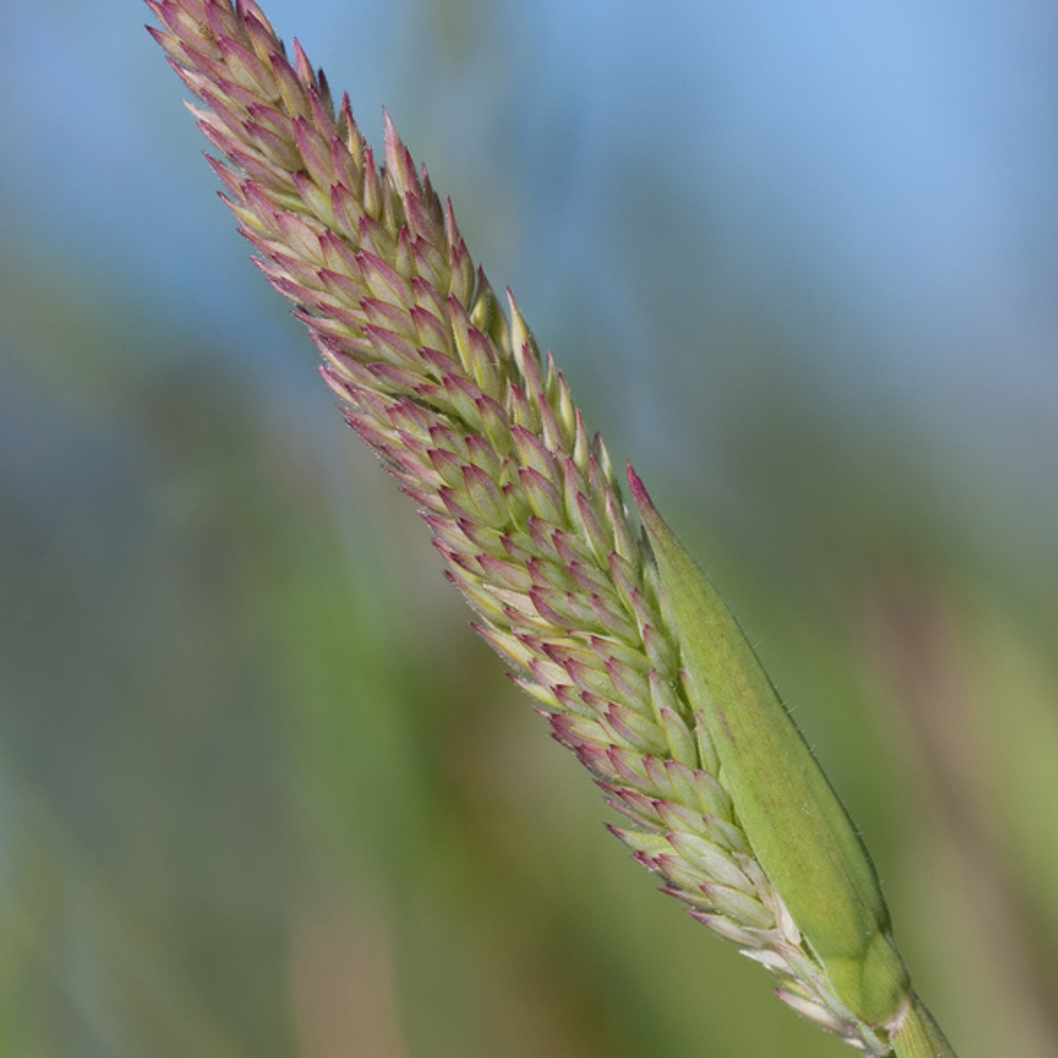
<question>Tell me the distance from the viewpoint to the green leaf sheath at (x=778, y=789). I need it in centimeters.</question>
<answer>Around 9.6 cm.</answer>
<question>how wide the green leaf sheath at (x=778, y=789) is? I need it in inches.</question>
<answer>About 0.2 in.</answer>
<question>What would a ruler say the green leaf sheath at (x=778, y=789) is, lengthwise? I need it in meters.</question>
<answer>It's about 0.038 m long.</answer>
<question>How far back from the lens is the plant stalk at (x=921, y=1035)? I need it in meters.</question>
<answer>Approximately 0.095 m.</answer>
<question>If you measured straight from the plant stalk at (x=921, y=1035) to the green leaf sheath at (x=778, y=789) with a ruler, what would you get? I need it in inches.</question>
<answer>~0.7 in</answer>
